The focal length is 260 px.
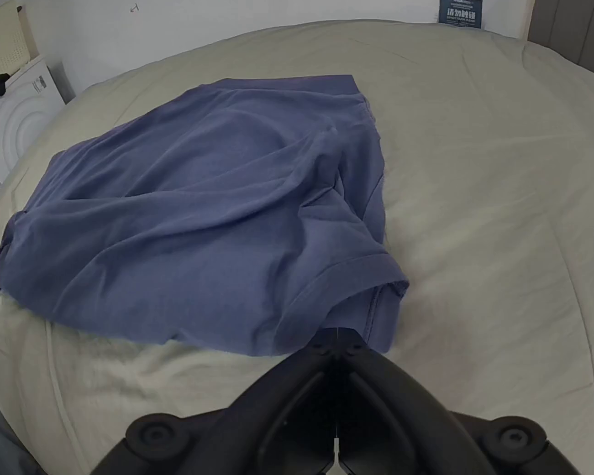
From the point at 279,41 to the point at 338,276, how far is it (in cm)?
62.2

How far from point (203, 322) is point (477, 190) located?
0.228 metres

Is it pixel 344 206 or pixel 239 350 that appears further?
pixel 344 206

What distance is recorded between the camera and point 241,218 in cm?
18.9

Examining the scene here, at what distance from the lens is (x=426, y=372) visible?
0.120 meters

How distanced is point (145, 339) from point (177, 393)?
46 millimetres

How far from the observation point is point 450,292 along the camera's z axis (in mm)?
140

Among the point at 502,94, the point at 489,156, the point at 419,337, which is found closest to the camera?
the point at 419,337

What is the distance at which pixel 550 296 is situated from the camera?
0.380 ft

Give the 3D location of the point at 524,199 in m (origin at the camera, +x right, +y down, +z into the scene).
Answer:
(0.190, -0.029, 0.159)

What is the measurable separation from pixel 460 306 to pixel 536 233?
0.096m

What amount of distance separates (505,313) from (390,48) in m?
0.491

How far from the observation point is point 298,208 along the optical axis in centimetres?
18.1

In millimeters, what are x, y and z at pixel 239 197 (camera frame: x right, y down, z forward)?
(-44, -30, 194)

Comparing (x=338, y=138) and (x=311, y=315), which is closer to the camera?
(x=311, y=315)

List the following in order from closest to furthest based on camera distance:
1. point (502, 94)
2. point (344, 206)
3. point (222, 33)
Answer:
point (344, 206)
point (502, 94)
point (222, 33)

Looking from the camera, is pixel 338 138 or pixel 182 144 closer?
pixel 338 138

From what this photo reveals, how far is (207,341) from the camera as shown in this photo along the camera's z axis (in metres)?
0.151

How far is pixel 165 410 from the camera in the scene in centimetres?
13.3

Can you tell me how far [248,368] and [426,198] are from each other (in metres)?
0.173

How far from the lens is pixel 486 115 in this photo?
224mm

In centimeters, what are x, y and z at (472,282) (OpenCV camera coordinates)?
(11.1, 3.1, 13.9)

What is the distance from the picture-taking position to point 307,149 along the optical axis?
0.203 m
